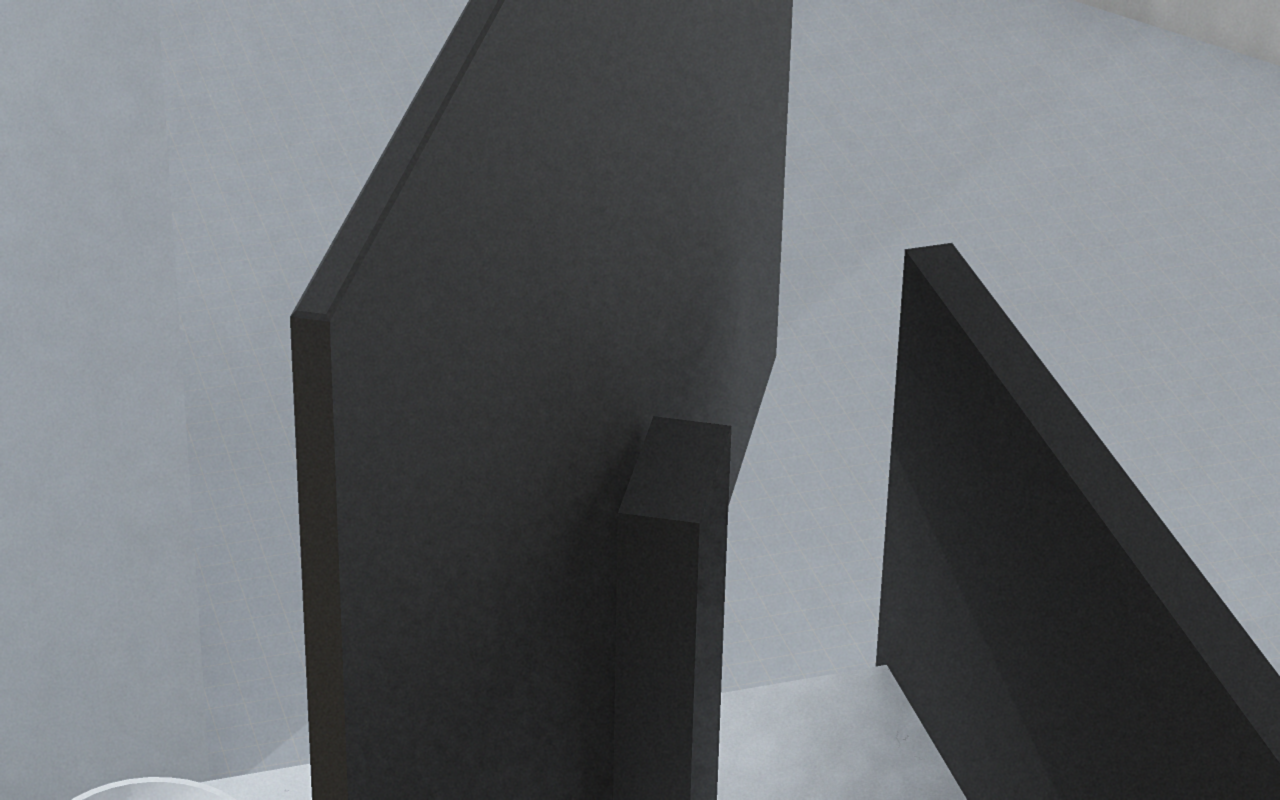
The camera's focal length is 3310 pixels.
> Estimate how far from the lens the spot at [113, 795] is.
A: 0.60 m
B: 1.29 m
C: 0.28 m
B
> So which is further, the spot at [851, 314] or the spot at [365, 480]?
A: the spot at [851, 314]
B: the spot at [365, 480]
A
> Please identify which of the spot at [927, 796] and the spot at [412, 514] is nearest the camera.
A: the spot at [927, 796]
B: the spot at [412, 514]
B
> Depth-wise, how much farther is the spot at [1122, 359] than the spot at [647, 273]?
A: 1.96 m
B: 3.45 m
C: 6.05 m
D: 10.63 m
A
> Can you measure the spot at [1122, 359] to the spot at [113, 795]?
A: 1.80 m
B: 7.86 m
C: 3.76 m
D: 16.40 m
A
